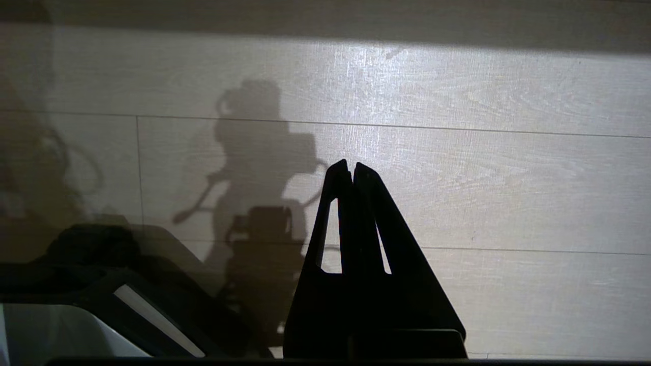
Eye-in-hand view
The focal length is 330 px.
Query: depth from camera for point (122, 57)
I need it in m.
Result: Depth: 0.477 m.
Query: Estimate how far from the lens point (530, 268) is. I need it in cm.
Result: 54.8 cm from the camera.
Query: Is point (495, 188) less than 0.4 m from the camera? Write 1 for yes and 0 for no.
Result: 0
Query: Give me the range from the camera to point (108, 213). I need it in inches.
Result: Somewhere near 20.5 in.
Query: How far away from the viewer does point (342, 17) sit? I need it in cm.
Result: Its depth is about 47.0 cm.
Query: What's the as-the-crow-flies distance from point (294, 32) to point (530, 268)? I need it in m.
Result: Close to 0.539 m.
